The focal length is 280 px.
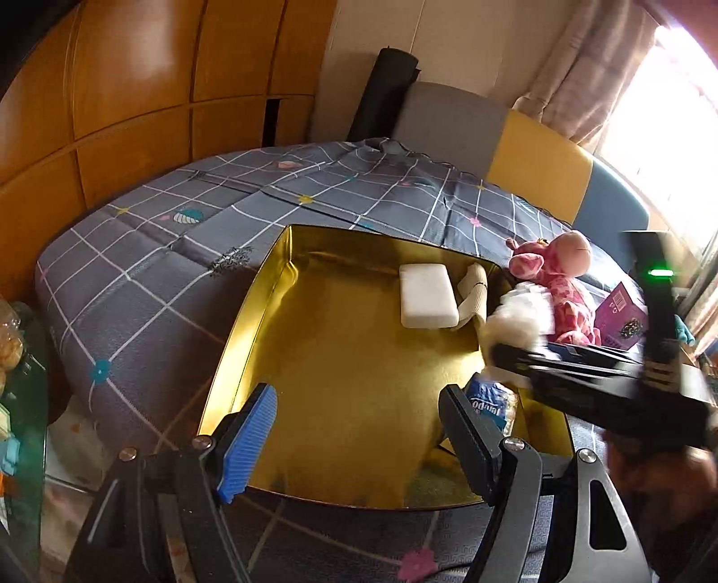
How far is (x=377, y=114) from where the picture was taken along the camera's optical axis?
0.888 metres

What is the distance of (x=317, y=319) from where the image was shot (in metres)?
0.275

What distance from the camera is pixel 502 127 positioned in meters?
0.708

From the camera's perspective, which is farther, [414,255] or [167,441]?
[414,255]

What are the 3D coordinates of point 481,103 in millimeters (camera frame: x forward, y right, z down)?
(700, 449, -754)

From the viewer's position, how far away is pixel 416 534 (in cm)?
14.6

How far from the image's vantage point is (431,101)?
762 millimetres

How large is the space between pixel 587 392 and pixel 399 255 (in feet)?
0.878

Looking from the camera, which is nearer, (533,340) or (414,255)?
(533,340)

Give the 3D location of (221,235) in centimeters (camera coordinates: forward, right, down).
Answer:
(34.5, -19.2, -10.9)

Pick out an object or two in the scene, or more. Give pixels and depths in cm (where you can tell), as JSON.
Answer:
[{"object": "beige rolled cloth", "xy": [474, 291], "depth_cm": 28.8}, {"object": "white foam block", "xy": [426, 296], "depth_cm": 28.1}, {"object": "grey checked bedspread", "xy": [148, 269], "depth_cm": 27.4}, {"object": "purple box", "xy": [622, 316]}, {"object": "blue tissue pack", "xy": [487, 402], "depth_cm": 20.3}]

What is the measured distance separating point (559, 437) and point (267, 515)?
0.780 ft

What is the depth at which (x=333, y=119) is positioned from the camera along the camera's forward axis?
1.112m

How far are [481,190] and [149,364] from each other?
0.814 m

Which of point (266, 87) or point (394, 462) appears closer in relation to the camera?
point (394, 462)

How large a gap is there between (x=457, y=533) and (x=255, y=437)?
0.574ft

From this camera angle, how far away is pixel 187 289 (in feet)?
0.881

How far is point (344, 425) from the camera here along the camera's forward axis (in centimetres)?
20.3
